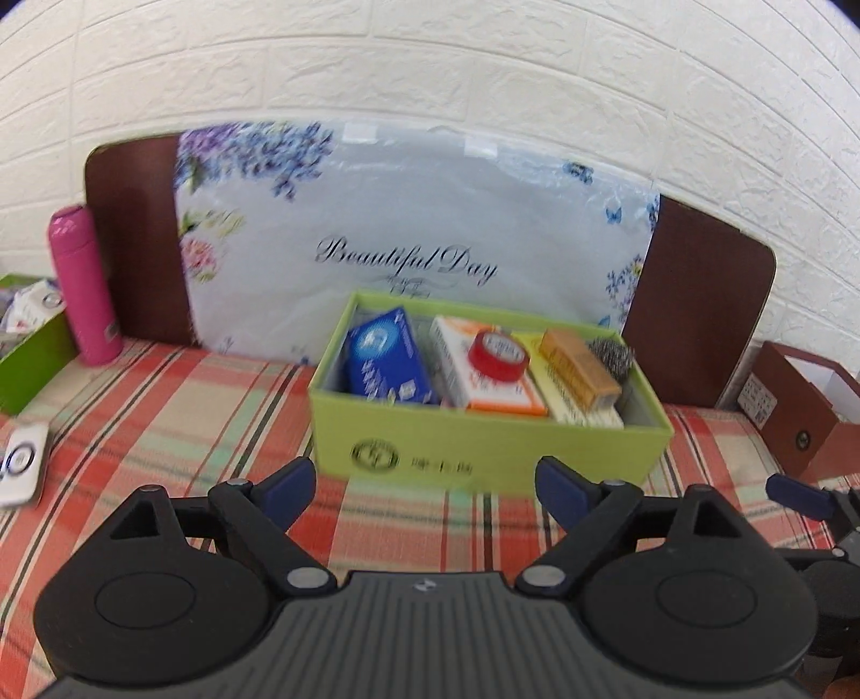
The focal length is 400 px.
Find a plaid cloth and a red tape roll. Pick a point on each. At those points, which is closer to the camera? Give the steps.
Plaid cloth: pixel (183, 418), depth: about 32.8 cm
Red tape roll: pixel (497, 355), depth: about 29.5 cm
Depths: 29.5 < 32.8
Closer to the camera: red tape roll
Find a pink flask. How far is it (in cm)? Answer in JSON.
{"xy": [85, 314], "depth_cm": 33.7}
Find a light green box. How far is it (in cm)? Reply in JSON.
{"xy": [401, 442], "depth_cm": 27.8}
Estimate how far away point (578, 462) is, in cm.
28.3
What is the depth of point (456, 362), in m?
0.301
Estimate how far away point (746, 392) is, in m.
0.440
